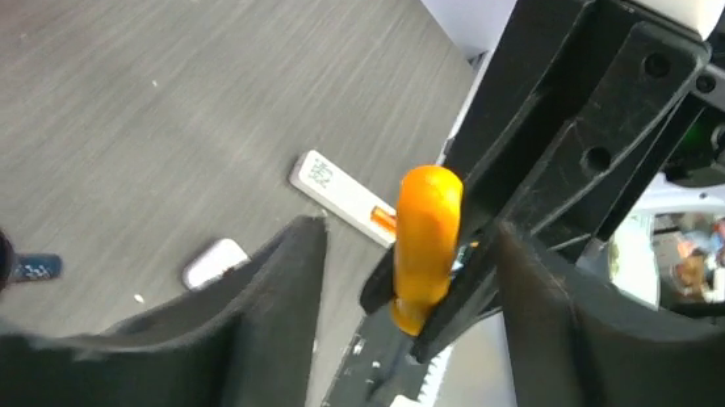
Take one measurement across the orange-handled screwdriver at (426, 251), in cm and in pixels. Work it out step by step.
Real span ≈ 1.7 cm
Edge pixels: (394, 248), (456, 254)
Apparent span = √((456 - 394)² + (254 - 248)²) = 62 px
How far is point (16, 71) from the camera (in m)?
0.358
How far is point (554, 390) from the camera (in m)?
0.087
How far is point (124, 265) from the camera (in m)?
0.377
